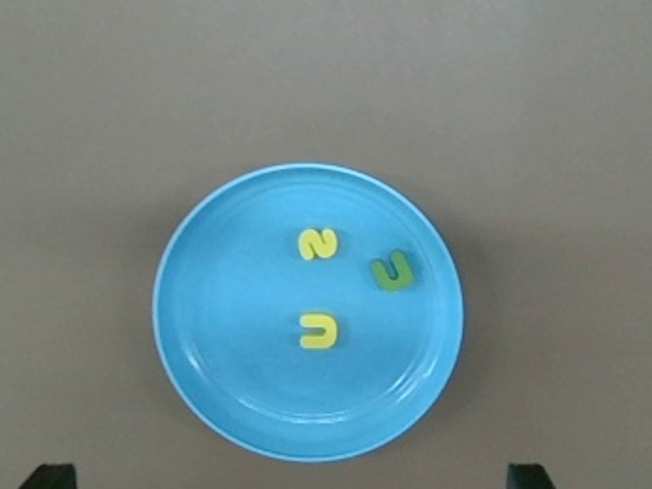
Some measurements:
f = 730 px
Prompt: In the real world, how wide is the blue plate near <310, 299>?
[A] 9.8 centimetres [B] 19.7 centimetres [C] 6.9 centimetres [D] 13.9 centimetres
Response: [B]

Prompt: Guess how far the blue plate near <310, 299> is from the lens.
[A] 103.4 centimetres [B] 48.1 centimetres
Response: [B]

